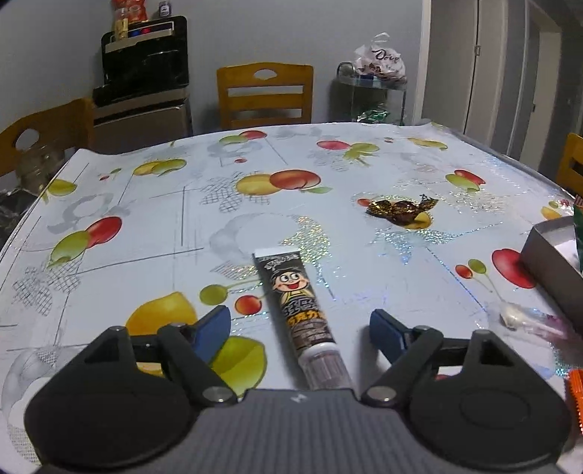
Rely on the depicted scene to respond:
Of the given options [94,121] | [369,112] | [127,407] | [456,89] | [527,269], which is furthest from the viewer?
[456,89]

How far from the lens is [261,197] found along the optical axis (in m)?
0.296

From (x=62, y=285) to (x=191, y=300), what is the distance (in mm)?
136

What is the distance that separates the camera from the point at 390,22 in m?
1.146

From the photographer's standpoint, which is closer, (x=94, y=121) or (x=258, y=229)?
(x=258, y=229)

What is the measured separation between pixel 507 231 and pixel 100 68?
1554 mm

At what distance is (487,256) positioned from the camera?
21.4 centimetres

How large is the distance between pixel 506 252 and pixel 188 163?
427 mm

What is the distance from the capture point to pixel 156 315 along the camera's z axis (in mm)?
167

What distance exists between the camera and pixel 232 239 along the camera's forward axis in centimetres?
23.6

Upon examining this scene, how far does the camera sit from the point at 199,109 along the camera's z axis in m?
1.201

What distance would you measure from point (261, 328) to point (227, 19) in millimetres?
1380

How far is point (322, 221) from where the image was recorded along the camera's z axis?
25.9 centimetres

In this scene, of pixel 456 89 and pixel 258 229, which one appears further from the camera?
pixel 456 89

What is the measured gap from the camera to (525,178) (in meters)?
0.363

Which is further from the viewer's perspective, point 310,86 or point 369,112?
point 369,112

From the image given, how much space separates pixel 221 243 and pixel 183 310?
75mm

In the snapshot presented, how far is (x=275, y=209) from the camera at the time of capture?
0.906ft

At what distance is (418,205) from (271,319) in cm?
20.6

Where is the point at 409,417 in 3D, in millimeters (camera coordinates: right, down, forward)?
(26, 40, 48)

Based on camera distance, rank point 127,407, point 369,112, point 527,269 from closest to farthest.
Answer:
point 127,407
point 527,269
point 369,112

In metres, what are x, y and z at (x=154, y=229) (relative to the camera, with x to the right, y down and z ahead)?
(-0.134, -0.008, 0.249)

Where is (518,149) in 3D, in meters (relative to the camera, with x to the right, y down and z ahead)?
(2.540, -1.006, 2.227)
